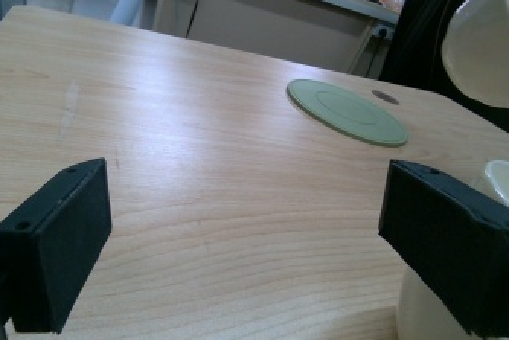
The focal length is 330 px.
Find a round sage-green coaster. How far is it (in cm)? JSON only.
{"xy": [336, 107], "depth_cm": 40.7}
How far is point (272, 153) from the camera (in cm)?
27.6
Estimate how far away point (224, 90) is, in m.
0.36
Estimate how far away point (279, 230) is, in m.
0.20
